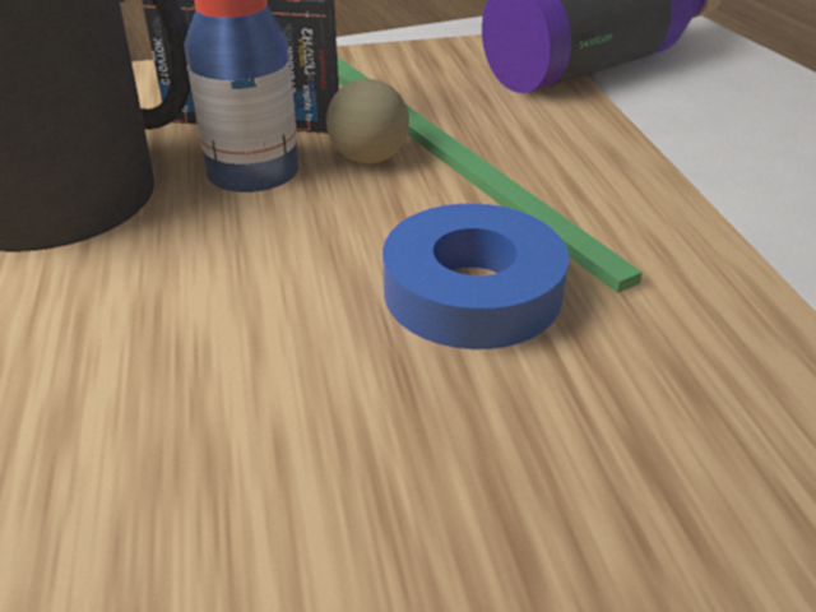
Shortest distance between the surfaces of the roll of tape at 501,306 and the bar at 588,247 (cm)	1.3
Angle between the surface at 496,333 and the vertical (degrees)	0
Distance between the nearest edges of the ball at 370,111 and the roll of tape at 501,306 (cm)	6.3
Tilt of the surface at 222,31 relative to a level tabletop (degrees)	63
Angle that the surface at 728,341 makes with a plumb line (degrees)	90
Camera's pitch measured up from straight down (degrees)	52
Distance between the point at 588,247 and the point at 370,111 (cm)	11.9
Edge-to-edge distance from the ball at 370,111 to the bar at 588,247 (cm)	1.3
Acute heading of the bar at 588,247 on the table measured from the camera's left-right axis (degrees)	59
